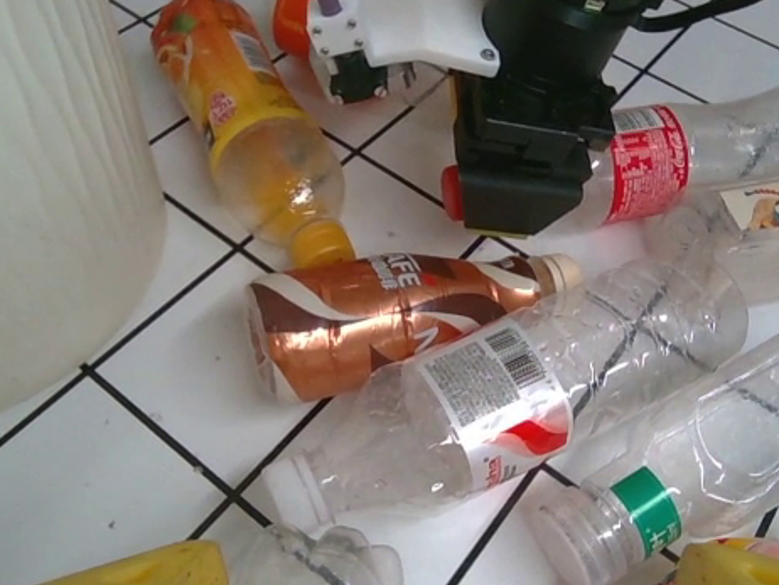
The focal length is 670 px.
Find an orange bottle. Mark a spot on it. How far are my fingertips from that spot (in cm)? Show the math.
Where the fingertips would meet: pixel (451, 575), depth ~ 9.4 cm
Orange bottle: pixel (243, 110), depth ~ 34.1 cm
Ahead = object depth - fingertip depth = 34.1 - 9.4 = 24.7 cm
Right of the fingertips ~ -10.3 cm
Down from the fingertips ~ -14.8 cm
Total distance = sqrt(ahead**2 + right**2 + down**2) = sqrt(24.7**2 + (-10.3)**2 + (-14.8)**2) = 30.6 cm
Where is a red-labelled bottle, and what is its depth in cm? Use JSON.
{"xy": [700, 152], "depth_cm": 36.4}
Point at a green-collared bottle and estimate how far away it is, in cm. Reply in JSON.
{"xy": [732, 447], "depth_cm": 26.8}
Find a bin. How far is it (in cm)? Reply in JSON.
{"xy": [7, 177], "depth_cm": 23.2}
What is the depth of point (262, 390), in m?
0.326
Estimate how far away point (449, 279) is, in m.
0.307
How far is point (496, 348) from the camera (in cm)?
27.7
